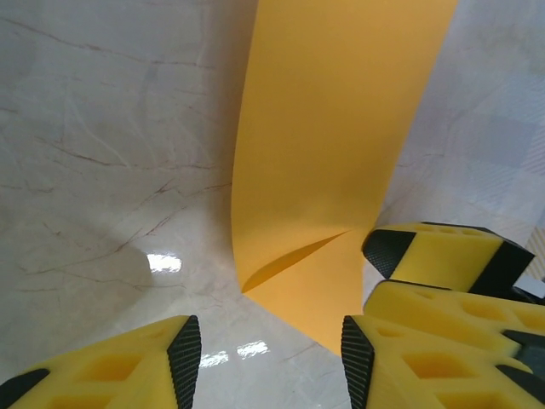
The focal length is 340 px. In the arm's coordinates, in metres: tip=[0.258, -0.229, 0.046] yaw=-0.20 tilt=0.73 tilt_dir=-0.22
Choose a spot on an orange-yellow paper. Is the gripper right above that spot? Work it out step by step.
Orange-yellow paper: at (339, 68)
Where the gripper would land: (211, 281)
Error right in the image ≈ 0.054 m
Error up in the image ≈ 0.064 m
Image right, in the arm's axes = (cos(yaw), sin(yaw)) = (cos(-0.20), sin(-0.20)) = (0.980, -0.199)
Image up, in the arm's axes = (-sin(yaw), cos(yaw)) = (0.199, 0.980)
Move = error right · image right + error up · image up = 0.054 · (0.980, -0.199) + 0.064 · (0.199, 0.980) = (0.066, 0.052) m
New position = tip + move = (0.258, -0.229) + (0.066, 0.052) = (0.324, -0.177) m
Length of the move = √(0.066² + 0.052²) = 0.084 m
Lined up (within 0.02 m)? 0.084 ≥ 0.02, so no
